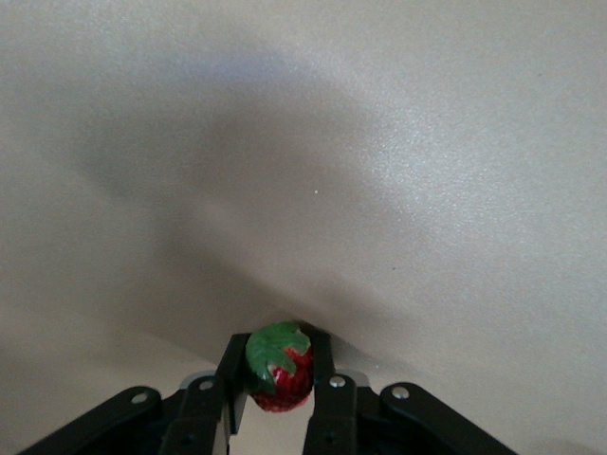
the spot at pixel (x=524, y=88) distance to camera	126 mm
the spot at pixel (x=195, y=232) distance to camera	141 mm
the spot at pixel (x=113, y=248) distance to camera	144 mm
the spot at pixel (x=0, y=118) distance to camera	134 mm
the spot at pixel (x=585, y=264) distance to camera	139 mm
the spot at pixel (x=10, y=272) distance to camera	148 mm
